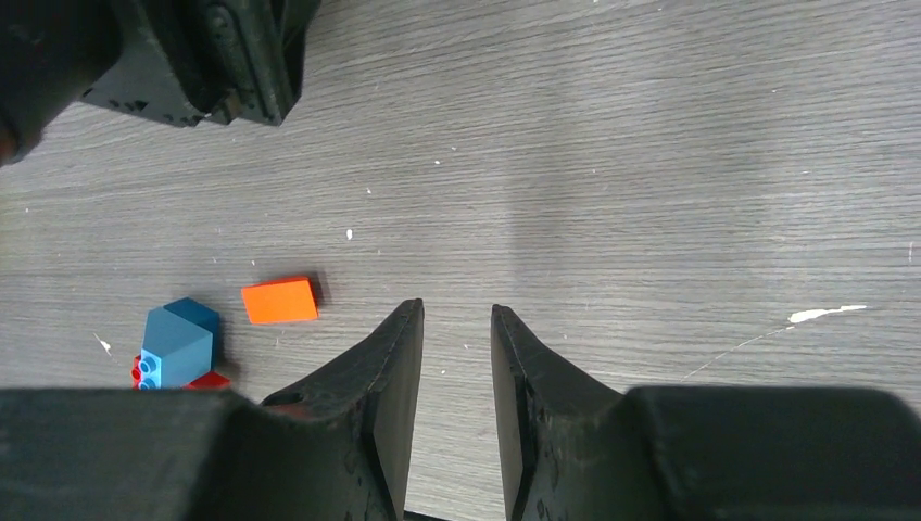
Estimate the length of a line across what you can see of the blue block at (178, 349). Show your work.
Actual span ≈ 4.0 cm
Endpoints: (143, 347), (211, 352)
Span in the image = √((211 - 143)² + (352 - 347)²) = 68 px
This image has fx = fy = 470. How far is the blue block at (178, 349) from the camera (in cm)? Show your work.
Distance from the camera = focal length × actual span / span in the image = 470 × 4.0 / 68 = 27.6 cm
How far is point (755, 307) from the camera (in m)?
0.207
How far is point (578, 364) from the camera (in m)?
0.243
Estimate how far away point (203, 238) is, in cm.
31.9
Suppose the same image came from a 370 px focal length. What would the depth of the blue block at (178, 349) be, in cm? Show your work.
Distance from the camera = focal length × actual span / span in the image = 370 × 4.0 / 68 = 21.8 cm
